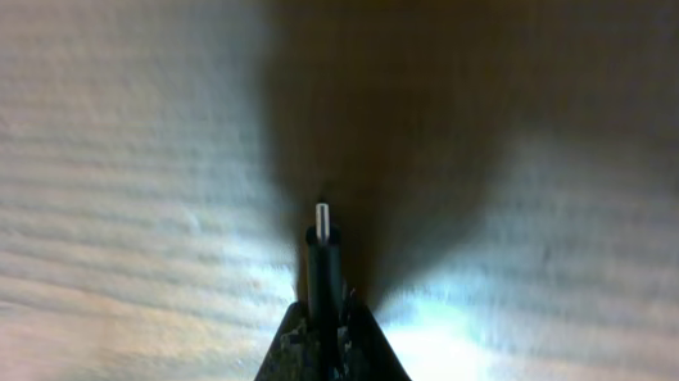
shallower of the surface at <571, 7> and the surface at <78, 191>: surface at <571, 7>
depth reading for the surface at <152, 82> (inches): 3
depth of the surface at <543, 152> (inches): 3
